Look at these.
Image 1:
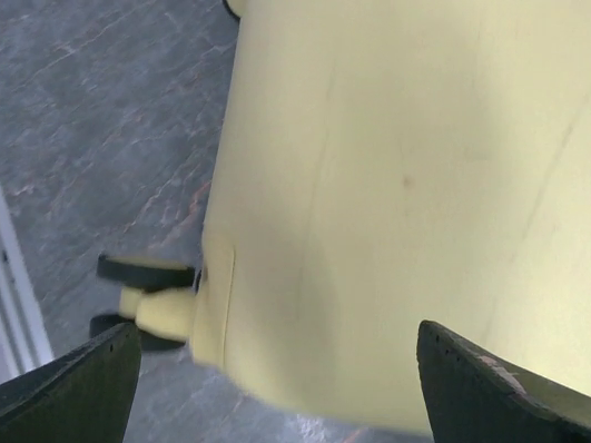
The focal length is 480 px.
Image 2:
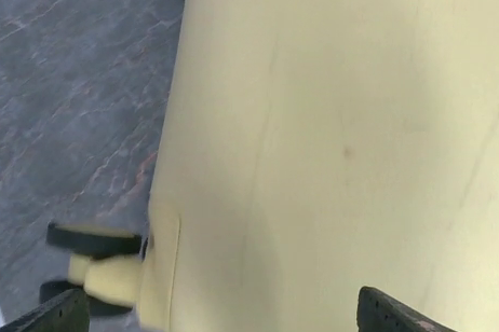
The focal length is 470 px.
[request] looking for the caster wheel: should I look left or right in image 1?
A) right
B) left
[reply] B
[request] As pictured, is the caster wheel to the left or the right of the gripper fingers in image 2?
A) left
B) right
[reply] A
